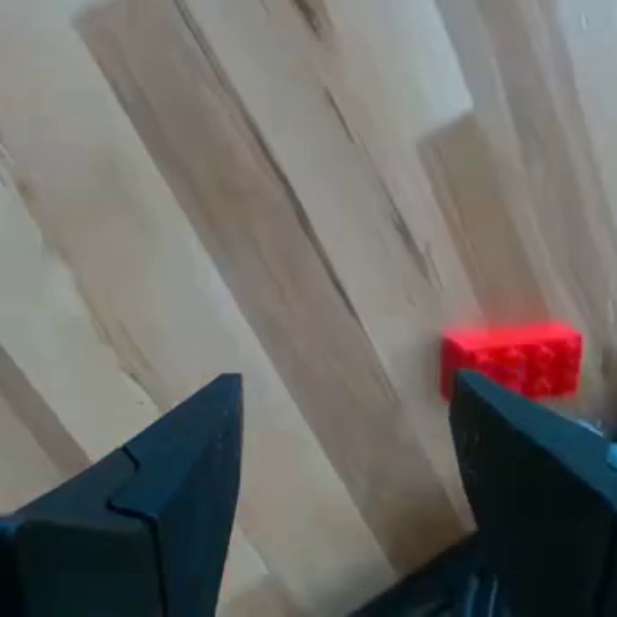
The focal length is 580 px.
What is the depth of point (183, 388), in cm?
25.0
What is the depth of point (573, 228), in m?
0.286
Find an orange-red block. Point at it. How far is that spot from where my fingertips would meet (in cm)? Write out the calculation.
Where the fingertips would meet: at (354, 393), depth: about 10.9 cm
Orange-red block: at (528, 357), depth: about 27.7 cm
Forward = object depth - fingertip depth = 27.7 - 10.9 = 16.8 cm
Right of the fingertips: about 9.9 cm
Down from the fingertips: about 1.2 cm
Straight-line distance = sqrt(forward^2 + right^2 + down^2) = sqrt(16.8^2 + 9.9^2 + 1.2^2) = 19.5 cm
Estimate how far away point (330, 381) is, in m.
0.269
